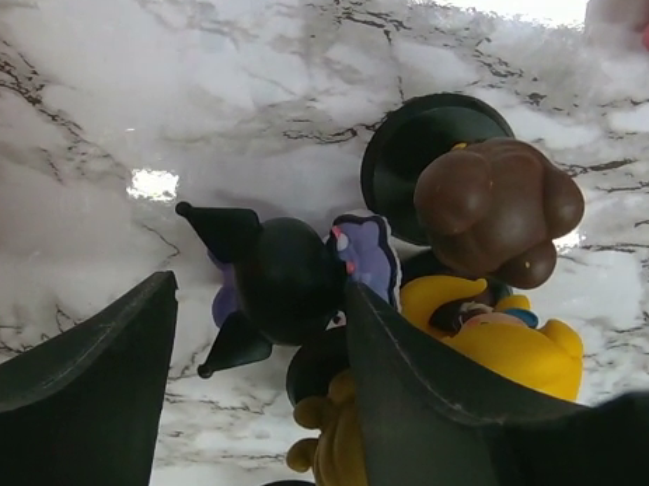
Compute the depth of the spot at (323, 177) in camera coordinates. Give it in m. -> Roughly 0.166 m from the viewpoint.
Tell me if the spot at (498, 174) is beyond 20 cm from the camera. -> No.
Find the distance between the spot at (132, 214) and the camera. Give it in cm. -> That's 16.7 cm.
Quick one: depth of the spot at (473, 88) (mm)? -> It's roughly 159 mm from the lens.
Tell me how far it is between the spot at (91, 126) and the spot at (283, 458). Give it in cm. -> Somewhere around 13.9 cm.
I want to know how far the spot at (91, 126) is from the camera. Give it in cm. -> 15.5 cm.
